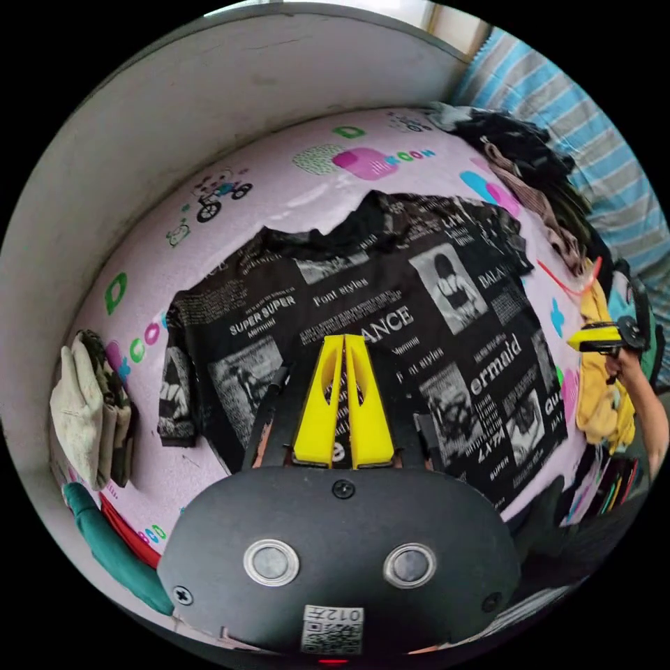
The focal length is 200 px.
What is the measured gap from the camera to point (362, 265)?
0.260 metres

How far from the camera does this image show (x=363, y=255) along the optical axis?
26.3 centimetres

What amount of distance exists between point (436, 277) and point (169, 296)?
0.423 meters

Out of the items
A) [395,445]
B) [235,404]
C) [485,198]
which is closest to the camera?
[395,445]

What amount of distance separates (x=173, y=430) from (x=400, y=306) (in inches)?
13.39

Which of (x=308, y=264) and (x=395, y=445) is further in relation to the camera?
(x=308, y=264)

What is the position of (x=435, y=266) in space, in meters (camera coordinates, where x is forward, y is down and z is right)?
(0.269, -0.114, 0.149)

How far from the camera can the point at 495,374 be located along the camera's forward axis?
0.250 meters

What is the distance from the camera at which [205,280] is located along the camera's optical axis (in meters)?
0.248

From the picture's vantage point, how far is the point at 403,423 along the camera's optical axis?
0.072 meters

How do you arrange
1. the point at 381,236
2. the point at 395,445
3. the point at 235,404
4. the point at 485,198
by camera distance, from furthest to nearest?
the point at 485,198 → the point at 381,236 → the point at 235,404 → the point at 395,445

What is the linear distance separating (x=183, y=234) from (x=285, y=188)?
20.7 cm

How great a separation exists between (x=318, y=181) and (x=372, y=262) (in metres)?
0.205

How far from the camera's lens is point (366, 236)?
0.875 feet

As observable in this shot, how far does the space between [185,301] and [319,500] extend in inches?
11.49

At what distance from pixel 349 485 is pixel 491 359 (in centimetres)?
31.5

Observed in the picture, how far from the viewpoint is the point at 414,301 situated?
10.15 inches

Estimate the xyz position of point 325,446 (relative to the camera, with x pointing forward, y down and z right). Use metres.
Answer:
(0.064, 0.038, -0.005)

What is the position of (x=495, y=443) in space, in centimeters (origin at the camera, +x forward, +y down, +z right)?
(23.1, 16.7, 25.6)

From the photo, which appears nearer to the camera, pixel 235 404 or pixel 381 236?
pixel 235 404

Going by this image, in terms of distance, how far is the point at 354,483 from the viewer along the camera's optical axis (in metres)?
0.047

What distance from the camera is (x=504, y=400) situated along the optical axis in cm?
24.3
